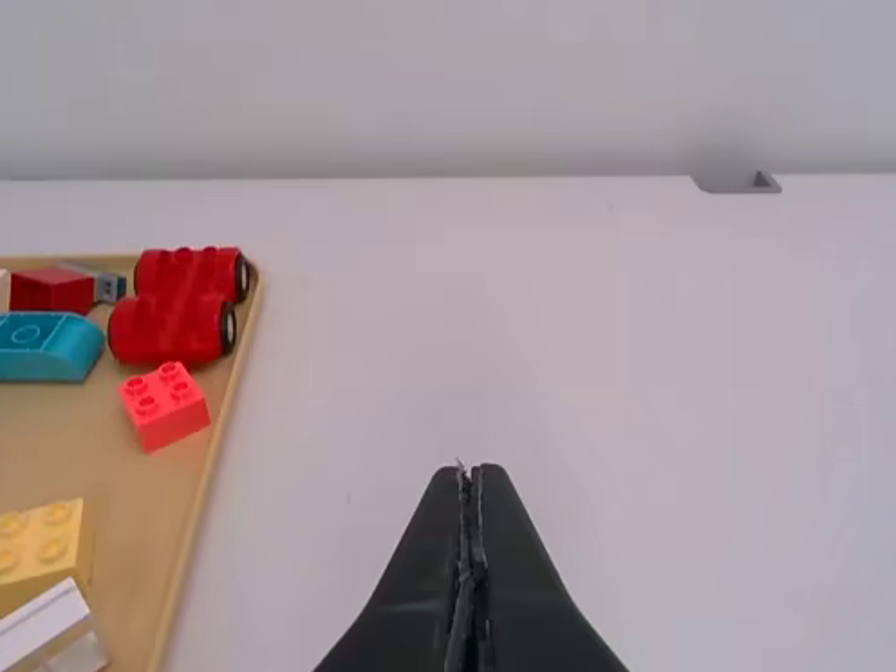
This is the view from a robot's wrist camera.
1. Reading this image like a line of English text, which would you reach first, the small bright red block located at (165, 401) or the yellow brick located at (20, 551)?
The yellow brick
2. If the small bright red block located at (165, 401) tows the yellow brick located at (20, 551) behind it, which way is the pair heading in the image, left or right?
Right
